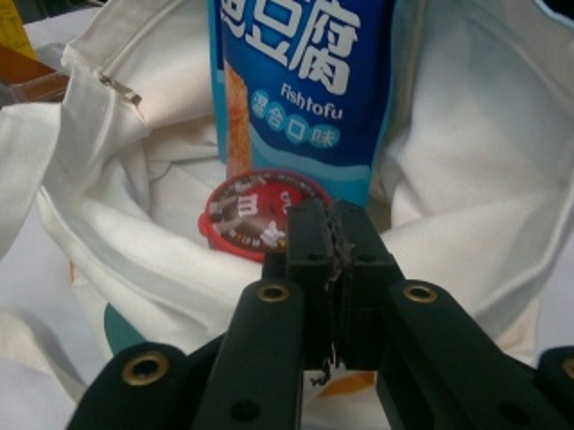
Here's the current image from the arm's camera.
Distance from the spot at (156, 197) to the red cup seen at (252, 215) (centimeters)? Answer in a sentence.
The 3D distance between the red cup seen at (252, 215) and the spot at (156, 197) comes to 14.6 centimeters.
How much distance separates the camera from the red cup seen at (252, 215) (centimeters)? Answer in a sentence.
The red cup seen at (252, 215) is at a depth of 18.8 centimeters.
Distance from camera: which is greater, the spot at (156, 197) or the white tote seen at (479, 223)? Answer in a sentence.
Ranking the spot at (156, 197) and the white tote seen at (479, 223) by depth, the farther comes out as the spot at (156, 197).
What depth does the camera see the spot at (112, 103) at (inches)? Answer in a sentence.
The spot at (112, 103) has a depth from the camera of 10.1 inches.
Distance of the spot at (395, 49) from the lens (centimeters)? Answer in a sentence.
Along the camera's viewing axis, the spot at (395, 49) is 16.3 centimeters out.
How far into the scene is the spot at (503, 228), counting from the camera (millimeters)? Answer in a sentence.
From the lens, the spot at (503, 228) is about 147 millimeters away.
